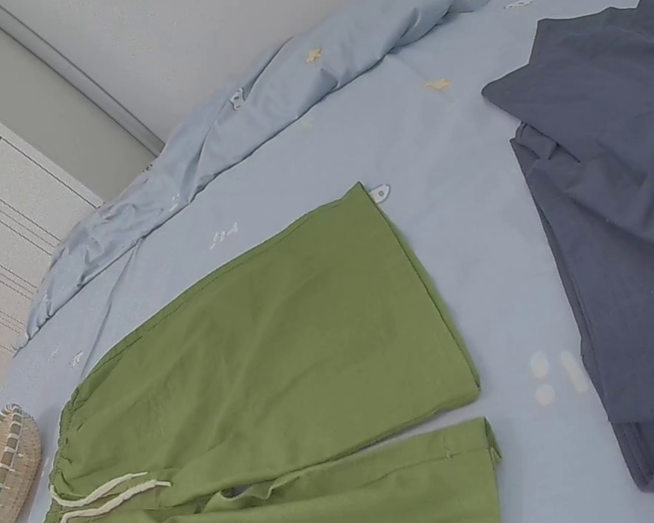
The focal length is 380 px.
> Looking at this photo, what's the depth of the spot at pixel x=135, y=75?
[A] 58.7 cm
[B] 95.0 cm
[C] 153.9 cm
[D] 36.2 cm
C
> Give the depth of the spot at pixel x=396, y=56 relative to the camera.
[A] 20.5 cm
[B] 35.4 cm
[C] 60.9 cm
C
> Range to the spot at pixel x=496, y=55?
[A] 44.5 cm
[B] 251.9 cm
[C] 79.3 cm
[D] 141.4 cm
A
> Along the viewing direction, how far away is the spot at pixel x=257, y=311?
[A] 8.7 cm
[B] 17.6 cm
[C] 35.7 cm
C
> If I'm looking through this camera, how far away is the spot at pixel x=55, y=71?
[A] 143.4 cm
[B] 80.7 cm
A
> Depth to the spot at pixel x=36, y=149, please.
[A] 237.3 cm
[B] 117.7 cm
B
